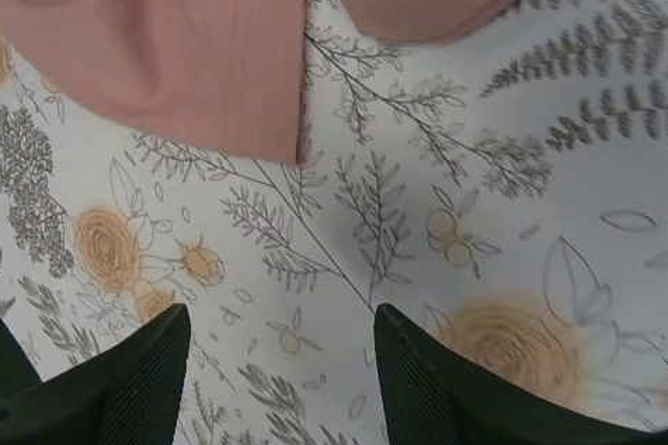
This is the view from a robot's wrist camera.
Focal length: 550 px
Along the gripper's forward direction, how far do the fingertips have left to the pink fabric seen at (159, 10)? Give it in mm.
109
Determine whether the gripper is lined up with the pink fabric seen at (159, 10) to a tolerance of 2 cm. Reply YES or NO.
NO
